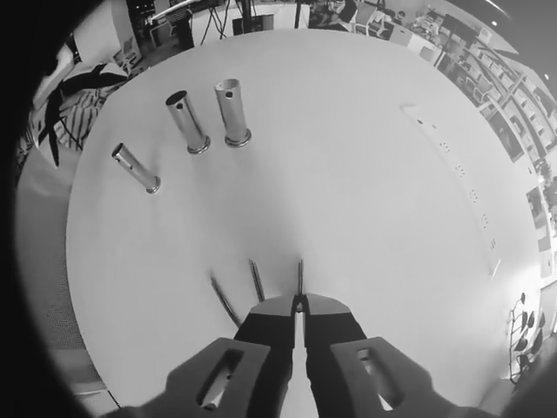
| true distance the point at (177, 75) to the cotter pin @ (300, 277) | 38.7 cm. |
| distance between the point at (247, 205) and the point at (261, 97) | 14.2 cm. |
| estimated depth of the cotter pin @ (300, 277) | 12.6 cm. |
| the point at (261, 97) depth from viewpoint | 19.0 cm. |
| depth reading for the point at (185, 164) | 15.3 cm. |
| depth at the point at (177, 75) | 22.2 cm. |
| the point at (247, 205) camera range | 14.2 cm. |
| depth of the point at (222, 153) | 15.8 cm. |
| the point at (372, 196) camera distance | 15.2 cm. |
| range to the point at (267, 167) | 15.5 cm. |
